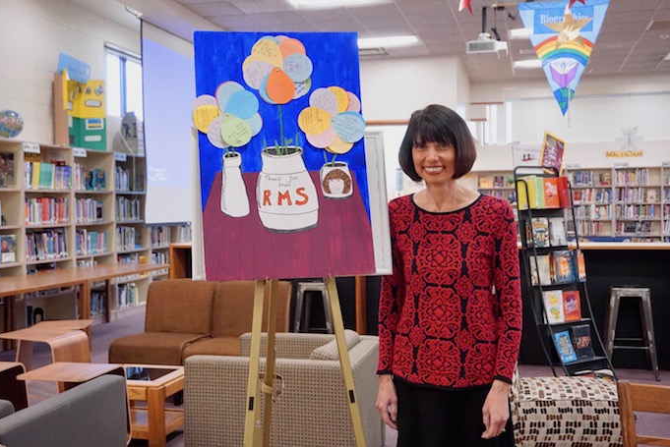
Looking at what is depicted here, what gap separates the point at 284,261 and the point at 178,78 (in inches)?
277

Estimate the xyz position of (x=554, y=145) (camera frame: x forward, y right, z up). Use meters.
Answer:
(5.18, 1.66, 0.59)

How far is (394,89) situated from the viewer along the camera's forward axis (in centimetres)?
1063

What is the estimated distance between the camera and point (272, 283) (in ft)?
7.39

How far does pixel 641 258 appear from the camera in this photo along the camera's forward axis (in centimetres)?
558

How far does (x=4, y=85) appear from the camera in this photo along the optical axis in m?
7.20

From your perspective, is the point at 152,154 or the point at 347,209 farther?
the point at 152,154

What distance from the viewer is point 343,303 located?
6.06m

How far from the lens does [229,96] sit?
2.18m

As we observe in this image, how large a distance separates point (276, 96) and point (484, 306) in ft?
3.16

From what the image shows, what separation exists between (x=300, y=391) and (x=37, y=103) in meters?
5.90

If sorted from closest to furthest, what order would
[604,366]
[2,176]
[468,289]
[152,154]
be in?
[468,289]
[604,366]
[2,176]
[152,154]

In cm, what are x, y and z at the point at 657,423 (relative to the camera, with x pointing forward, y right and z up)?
(418, 198, -123)

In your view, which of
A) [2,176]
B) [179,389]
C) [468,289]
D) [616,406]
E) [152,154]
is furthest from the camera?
[152,154]

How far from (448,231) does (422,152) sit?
0.70 ft

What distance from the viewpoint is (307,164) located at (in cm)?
220

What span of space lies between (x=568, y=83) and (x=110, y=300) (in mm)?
5819

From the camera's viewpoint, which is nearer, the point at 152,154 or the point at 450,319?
the point at 450,319

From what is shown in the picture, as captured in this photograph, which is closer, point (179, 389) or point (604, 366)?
point (179, 389)

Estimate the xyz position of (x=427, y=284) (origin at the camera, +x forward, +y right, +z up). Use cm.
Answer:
(174, 24, -16)

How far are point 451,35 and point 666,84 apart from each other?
18.6ft

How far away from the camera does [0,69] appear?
23.5 feet

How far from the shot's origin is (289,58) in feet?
7.25
